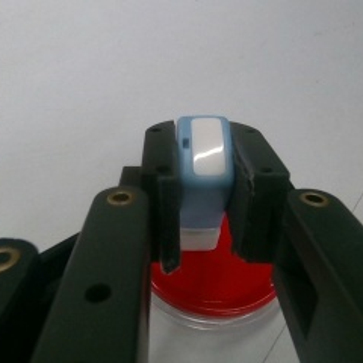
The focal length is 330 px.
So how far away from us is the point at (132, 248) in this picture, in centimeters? ~6.3 cm
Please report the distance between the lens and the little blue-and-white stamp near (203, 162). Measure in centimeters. ~9.7 cm
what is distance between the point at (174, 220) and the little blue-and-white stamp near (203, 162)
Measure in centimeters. ~2.1 cm
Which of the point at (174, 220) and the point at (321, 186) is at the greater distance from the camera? The point at (321, 186)
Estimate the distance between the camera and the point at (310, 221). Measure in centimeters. ~7.1 cm
